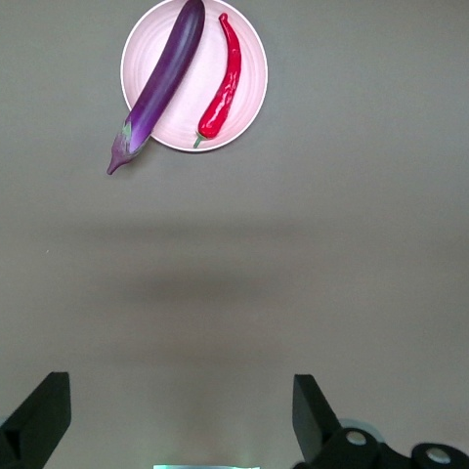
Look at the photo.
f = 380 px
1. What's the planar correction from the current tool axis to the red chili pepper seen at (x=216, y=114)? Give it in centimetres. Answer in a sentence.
The in-plane displacement from the gripper axis to the red chili pepper seen at (x=216, y=114) amounts to 2 cm right and 20 cm up.
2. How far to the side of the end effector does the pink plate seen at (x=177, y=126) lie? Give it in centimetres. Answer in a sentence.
Seen from the wrist camera, the pink plate seen at (x=177, y=126) is offset from the fingertips by 3 cm left.
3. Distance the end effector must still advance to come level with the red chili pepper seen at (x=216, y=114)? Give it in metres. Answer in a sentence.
Along where the gripper points, the separation between its tips and the red chili pepper seen at (x=216, y=114) is 0.38 m.
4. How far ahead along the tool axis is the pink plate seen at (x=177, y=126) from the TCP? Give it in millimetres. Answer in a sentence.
Depth-wise, along the approach, the pink plate seen at (x=177, y=126) lies in front of the fingers by 391 mm.
